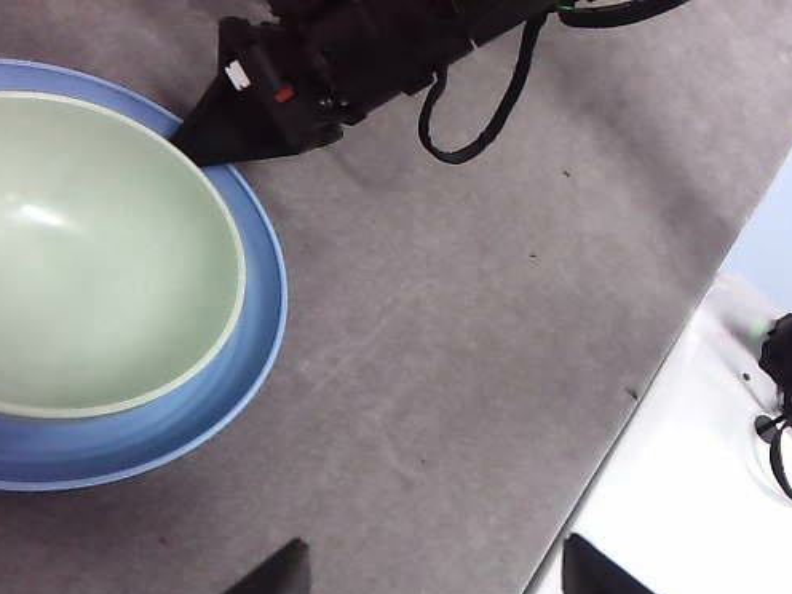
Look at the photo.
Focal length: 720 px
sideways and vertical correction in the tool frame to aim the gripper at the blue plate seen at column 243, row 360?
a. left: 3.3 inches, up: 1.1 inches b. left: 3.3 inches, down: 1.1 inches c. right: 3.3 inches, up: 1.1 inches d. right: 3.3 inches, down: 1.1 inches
b. left: 3.3 inches, down: 1.1 inches
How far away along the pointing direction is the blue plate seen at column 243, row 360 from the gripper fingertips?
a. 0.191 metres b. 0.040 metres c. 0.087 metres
a. 0.191 metres
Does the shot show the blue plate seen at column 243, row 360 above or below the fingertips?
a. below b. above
b. above
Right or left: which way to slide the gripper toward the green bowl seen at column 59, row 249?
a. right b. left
b. left
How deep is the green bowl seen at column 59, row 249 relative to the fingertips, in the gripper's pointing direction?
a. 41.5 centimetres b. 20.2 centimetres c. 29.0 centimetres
b. 20.2 centimetres
